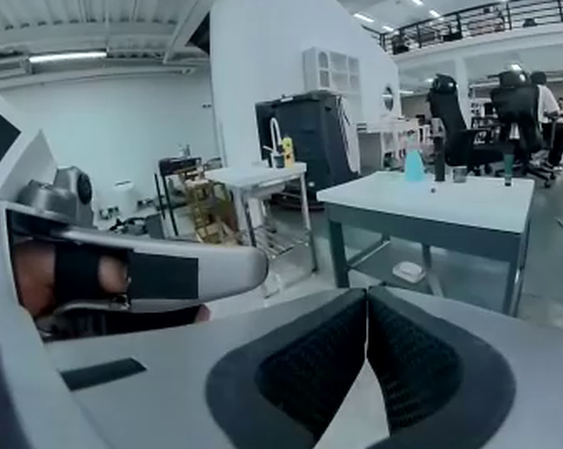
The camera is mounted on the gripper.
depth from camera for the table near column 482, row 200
That's 55.7 cm.

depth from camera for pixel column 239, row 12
That's 178.2 cm.

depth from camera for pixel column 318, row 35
That's 310.6 cm.

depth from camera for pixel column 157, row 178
That's 376.5 cm.

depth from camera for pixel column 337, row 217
That's 90.9 cm.

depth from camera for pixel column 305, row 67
That's 312.5 cm.

